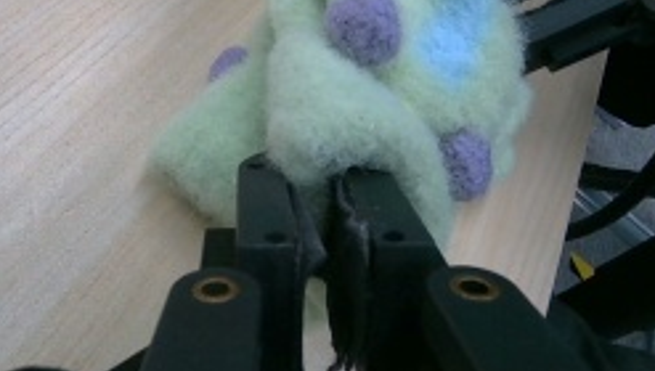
Q: Estimate how far from the lens the spot at [287, 133] is. Answer in millimeters. Number only.
A: 91
Q: Say the depth of the plush toy at [377, 78]. Answer in millimeters. Number only.
A: 100
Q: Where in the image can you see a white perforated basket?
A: no white perforated basket visible
